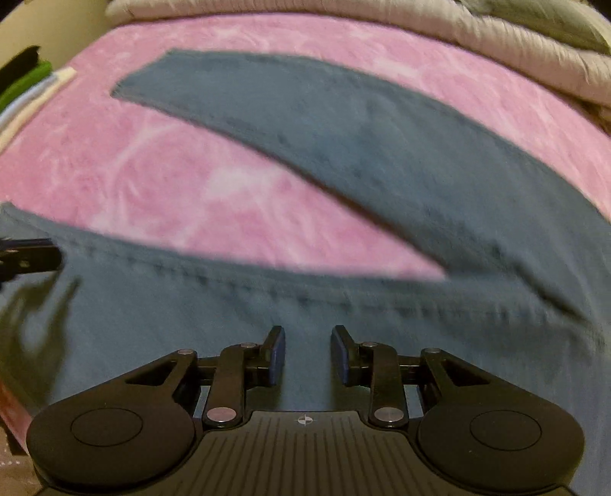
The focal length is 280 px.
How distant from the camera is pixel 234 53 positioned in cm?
34.4

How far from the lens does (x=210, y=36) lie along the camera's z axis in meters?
0.40

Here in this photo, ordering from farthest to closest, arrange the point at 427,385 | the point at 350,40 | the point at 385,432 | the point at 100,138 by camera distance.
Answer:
the point at 350,40 → the point at 100,138 → the point at 427,385 → the point at 385,432

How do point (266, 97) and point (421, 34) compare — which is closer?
point (266, 97)

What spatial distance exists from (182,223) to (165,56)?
40.8cm

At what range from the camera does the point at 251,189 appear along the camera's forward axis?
0.22 m

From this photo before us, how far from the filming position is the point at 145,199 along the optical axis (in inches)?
8.61

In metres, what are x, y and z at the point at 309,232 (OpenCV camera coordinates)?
(0.005, -0.023, 0.201)

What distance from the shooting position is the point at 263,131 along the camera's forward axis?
0.824ft

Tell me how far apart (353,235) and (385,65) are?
304mm

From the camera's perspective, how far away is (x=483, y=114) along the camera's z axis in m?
0.28

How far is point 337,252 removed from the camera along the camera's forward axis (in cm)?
19.4

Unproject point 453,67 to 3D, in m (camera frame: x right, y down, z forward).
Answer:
(0.250, -0.327, 0.340)

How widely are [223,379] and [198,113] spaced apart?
298mm

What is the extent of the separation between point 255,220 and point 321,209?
0.05 meters

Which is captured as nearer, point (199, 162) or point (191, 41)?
point (199, 162)

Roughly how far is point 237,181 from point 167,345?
14.1cm

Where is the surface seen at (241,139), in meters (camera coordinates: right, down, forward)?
(-0.058, -0.117, 0.247)

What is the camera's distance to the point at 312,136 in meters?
0.25

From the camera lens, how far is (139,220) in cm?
20.9

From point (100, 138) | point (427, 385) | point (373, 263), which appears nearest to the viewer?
point (427, 385)

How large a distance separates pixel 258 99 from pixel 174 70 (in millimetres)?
195

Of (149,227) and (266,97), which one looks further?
(266,97)
